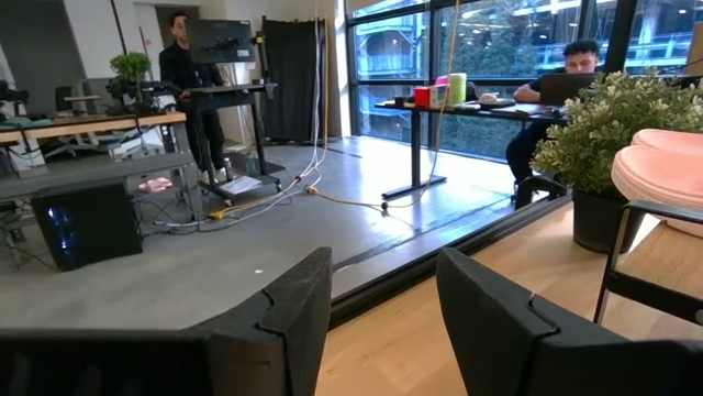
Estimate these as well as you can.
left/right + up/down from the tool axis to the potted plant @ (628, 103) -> 29.5 cm right / 2.4 cm up
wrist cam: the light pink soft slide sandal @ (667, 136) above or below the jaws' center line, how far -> 0.4 cm up
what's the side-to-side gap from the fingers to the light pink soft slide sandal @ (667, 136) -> 25.6 cm right
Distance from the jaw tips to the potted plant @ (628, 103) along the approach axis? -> 31.2 cm
